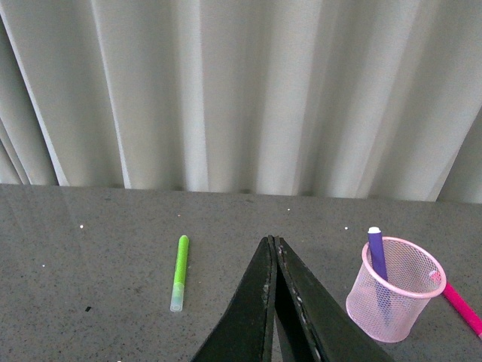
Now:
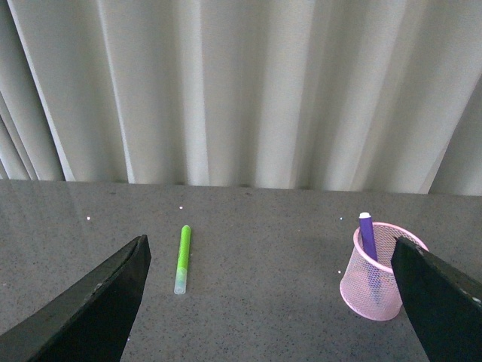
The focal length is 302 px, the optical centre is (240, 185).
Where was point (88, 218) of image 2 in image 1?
[81, 226]
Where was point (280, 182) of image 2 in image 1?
[282, 188]
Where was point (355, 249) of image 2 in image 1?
[364, 265]
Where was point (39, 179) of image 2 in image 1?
[31, 183]
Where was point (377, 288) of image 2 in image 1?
[388, 309]
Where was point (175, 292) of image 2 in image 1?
[172, 309]
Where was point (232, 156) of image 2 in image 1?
[232, 161]
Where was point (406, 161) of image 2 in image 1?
[414, 167]
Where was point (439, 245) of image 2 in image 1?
[449, 258]
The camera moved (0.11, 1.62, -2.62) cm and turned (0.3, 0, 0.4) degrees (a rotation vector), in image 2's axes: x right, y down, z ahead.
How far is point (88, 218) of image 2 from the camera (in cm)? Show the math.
Match in image 1: (81, 226)
Lens distortion: small
Corrected for the turn = (81, 226) rotated by (-0.3, 0, -0.4) degrees = (81, 229)
Disparity in y = 229 − 218 = 11 px
Pixels from centre = 229 − 185 = 44 px
Depth = (focal length × move down − pixels from centre × move ahead) ÷ disparity = (302 × 1.62 − 44 × (-2.62)) ÷ 11 = (489.24 − (-115.28)) ÷ 11 = 604.52 ÷ 11 = 55.0 cm
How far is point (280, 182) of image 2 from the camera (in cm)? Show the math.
Match in image 1: (282, 188)
Lens distortion: small
Corrected for the turn = (282, 188) rotated by (-0.3, 0, -0.4) degrees = (282, 189)
Disparity in y = 189 − 182 = 7 px, too small to triangulate
Estimated depth ≈ 65.7 cm
